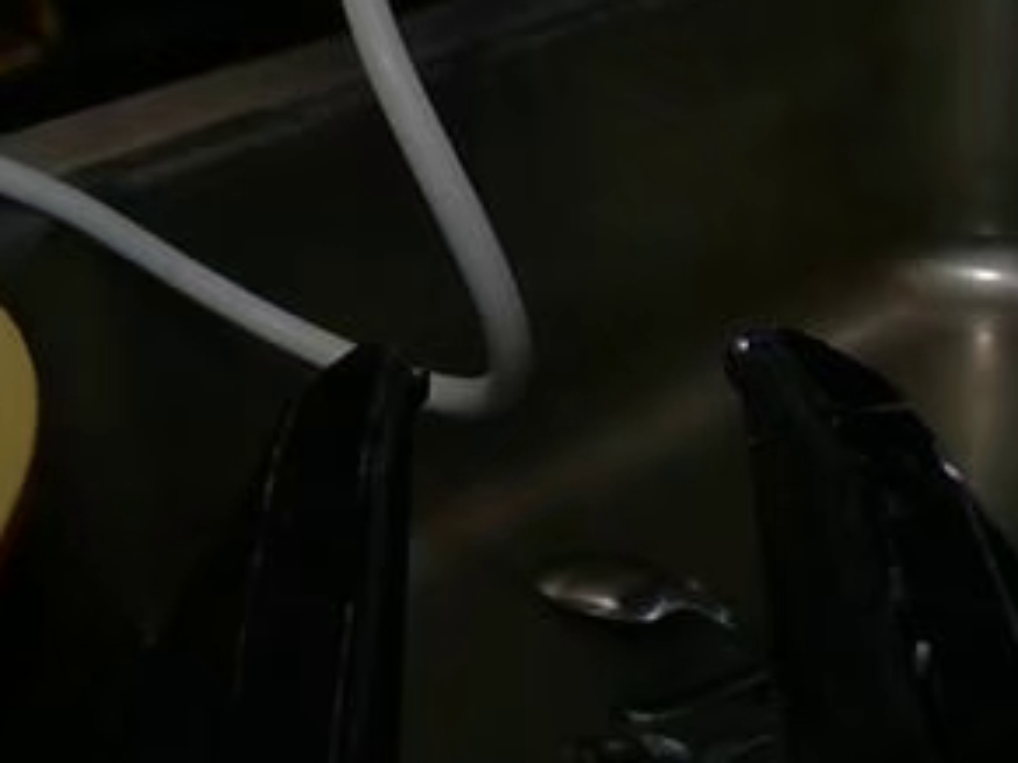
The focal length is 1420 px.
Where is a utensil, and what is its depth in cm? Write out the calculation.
Location: (596, 586)
Opposite edges: (536, 581), (720, 602)
Size in the image = sqrt((720 - 536)**2 + (602 - 581)**2) = 185 px
Real size ~ 7.1 cm
Depth = focal length * real size / size in the image = 1420 * 7.1 / 185 = 54.5 cm
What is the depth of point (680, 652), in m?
0.508
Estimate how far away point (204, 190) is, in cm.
47.8
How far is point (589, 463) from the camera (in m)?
0.590
